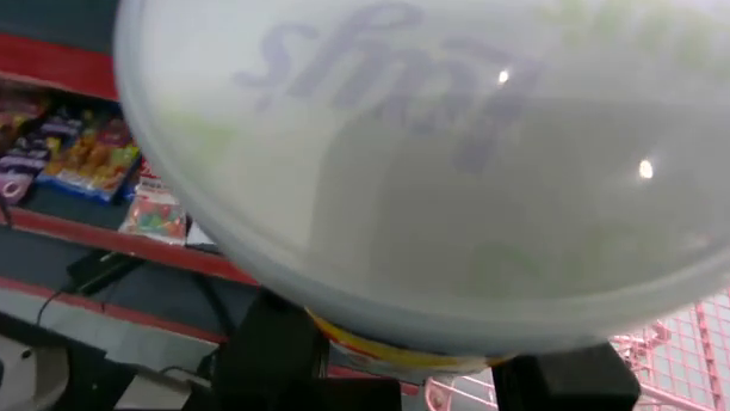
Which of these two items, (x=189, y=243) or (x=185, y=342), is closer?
(x=189, y=243)

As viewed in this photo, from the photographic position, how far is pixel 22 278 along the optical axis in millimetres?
1066

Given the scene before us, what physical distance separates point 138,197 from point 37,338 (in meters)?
0.44

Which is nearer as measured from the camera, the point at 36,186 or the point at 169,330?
the point at 36,186

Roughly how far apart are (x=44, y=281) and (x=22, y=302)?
8.9 cm

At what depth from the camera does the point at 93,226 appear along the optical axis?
733 mm

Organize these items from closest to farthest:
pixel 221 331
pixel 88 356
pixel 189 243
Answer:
pixel 88 356 < pixel 189 243 < pixel 221 331

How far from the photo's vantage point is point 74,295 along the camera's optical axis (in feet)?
3.49

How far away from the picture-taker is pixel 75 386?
12.82 inches

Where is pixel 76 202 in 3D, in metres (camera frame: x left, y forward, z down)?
(0.558, 0.753, -0.005)

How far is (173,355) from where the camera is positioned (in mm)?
1083

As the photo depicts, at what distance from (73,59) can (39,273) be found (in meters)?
1.01

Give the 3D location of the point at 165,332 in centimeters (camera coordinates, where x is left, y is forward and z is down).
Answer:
(56.9, 110.4, 36.3)

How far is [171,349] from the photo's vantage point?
108.9 cm

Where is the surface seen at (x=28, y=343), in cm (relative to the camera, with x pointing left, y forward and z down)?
(29.5, 34.1, 12.1)

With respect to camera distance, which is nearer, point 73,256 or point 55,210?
point 55,210

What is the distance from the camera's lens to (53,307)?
1.11 meters

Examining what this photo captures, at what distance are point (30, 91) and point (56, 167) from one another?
277 millimetres

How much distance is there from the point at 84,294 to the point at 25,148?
0.44m

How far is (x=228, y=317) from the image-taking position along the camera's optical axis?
1054 mm

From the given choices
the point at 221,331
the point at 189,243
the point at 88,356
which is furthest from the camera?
the point at 221,331

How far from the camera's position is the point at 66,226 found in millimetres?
740

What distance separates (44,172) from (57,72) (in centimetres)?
52.3
